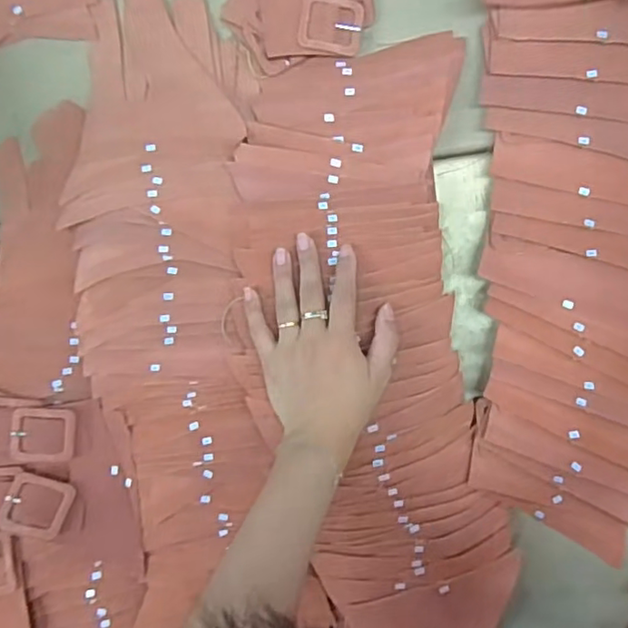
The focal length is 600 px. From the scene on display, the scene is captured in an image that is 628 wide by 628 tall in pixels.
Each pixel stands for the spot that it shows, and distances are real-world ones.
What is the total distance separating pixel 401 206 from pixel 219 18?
0.783 ft

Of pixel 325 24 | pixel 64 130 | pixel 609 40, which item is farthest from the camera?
pixel 64 130

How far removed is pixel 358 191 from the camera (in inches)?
19.23

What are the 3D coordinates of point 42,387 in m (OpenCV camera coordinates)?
(-0.243, 0.065, 0.578)

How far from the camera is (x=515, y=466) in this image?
1.639ft

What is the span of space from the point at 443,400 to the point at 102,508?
0.316 meters

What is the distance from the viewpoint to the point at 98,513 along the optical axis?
562 mm

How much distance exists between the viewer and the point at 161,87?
0.535 metres

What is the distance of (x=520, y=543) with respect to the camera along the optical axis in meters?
0.530

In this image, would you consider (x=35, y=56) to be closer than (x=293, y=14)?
No

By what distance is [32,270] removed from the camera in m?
0.557

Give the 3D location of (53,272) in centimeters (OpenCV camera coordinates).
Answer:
(-22.5, -3.8, 55.3)

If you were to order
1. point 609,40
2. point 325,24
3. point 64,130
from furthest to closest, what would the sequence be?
point 64,130, point 325,24, point 609,40

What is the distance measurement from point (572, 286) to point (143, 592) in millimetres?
453

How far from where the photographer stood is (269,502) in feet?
1.436

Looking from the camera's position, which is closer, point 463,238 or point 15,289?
point 463,238

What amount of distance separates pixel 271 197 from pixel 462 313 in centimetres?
19.3

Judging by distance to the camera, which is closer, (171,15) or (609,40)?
(609,40)

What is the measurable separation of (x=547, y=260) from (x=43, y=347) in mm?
446

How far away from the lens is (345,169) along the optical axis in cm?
49.0

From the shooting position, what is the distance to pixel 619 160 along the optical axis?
0.447 metres

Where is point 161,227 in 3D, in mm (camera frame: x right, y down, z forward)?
(-126, -73, 515)

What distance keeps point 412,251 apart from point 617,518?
28.7cm
